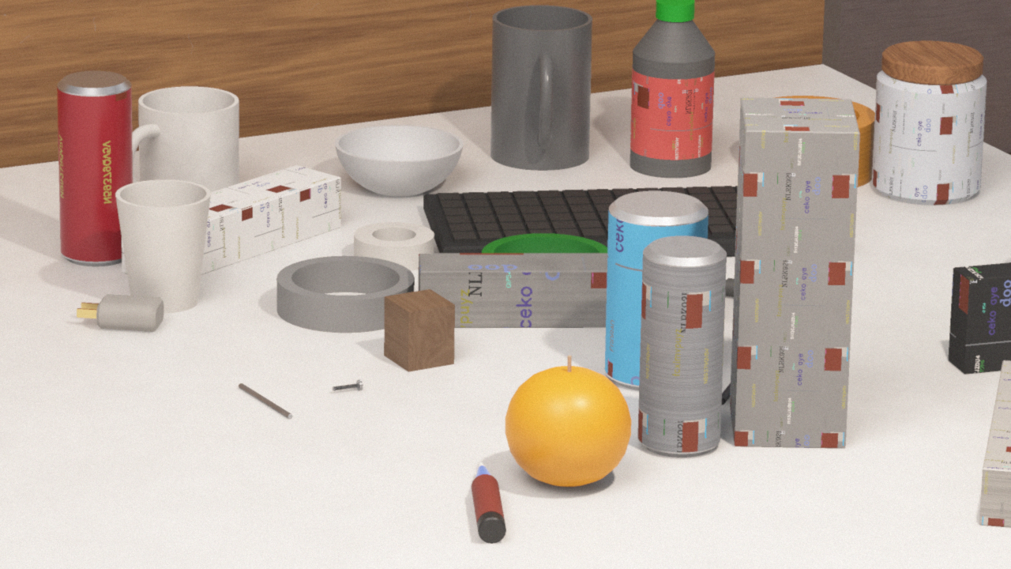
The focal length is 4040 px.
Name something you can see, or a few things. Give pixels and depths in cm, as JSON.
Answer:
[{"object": "box", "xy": [794, 272], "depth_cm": 256.1}, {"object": "bowl", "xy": [399, 157], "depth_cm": 314.1}]

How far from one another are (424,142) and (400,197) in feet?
0.227

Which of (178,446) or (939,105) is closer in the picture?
(178,446)

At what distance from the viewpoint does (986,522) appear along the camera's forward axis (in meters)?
2.478

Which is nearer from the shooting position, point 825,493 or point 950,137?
point 825,493

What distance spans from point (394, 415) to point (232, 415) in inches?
4.16

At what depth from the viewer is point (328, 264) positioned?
112.86 inches

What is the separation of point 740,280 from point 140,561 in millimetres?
432

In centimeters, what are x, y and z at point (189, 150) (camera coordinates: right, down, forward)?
(-23.6, -10.0, 302.1)

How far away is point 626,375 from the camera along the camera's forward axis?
269.2 cm

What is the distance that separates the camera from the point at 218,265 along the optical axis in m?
2.919

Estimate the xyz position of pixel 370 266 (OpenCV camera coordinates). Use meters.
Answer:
(-0.095, -0.013, 2.866)

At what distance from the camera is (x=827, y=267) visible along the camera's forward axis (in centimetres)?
255.9

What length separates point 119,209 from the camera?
281.3cm

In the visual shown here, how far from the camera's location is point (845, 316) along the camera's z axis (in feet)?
8.431

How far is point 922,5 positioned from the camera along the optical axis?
5409mm

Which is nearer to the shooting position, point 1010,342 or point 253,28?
point 1010,342

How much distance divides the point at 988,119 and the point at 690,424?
9.876ft
